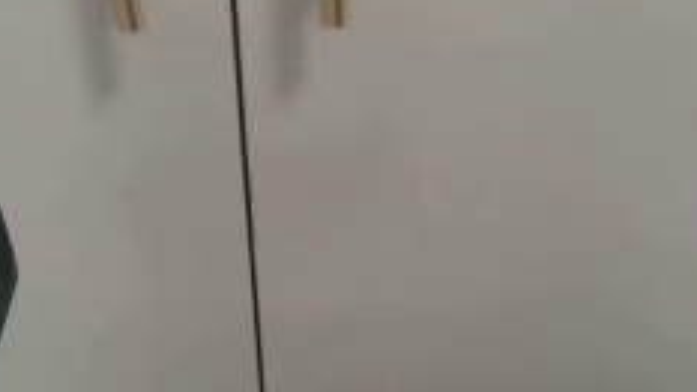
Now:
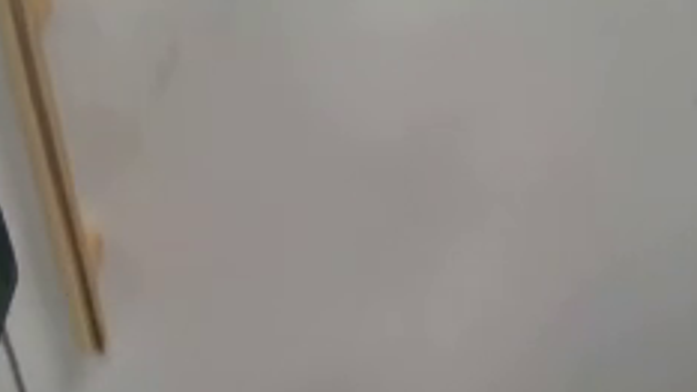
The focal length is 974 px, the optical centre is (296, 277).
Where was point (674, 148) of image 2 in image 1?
out of view
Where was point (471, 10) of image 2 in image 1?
out of view
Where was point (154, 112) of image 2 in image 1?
out of view
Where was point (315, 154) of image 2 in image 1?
out of view
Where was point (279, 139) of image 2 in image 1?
out of view
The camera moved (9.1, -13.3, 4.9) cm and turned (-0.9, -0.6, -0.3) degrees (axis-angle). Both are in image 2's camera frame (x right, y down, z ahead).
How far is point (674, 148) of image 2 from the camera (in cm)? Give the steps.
In image 1: out of view, so can't triangulate
Depth by eye ≈ 30.7 cm
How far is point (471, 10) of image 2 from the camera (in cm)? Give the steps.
In image 1: out of view, so can't triangulate
Depth by eye ≈ 27.1 cm
